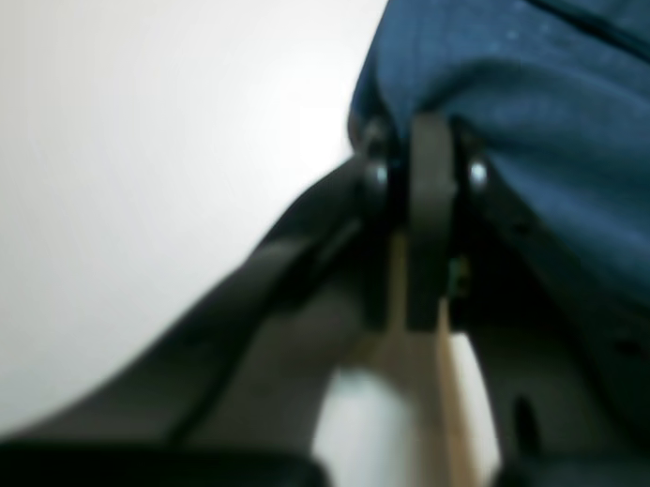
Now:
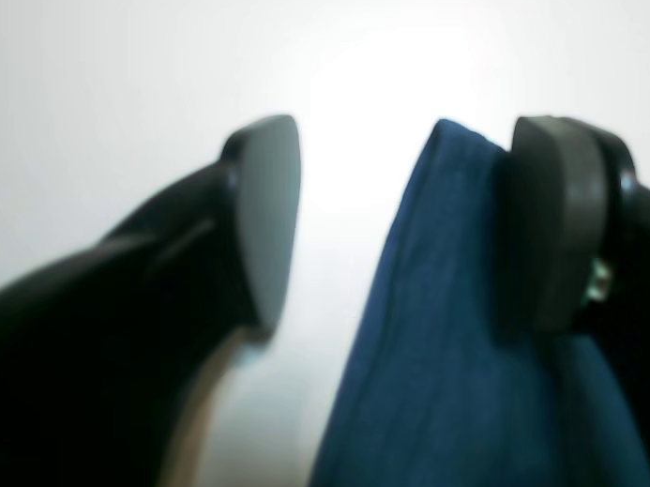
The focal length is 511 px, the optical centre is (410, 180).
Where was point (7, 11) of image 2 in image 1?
out of view
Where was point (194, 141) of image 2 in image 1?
out of view
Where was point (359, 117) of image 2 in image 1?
out of view
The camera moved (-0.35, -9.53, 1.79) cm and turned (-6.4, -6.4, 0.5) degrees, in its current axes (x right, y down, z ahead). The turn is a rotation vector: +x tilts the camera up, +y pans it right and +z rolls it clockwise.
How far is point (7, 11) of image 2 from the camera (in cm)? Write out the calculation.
Same point in image 1: out of view, so can't triangulate
Depth ≈ 13.2 cm
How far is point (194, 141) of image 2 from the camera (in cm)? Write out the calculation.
Same point in image 1: out of view, so can't triangulate
Depth ≈ 12.8 cm
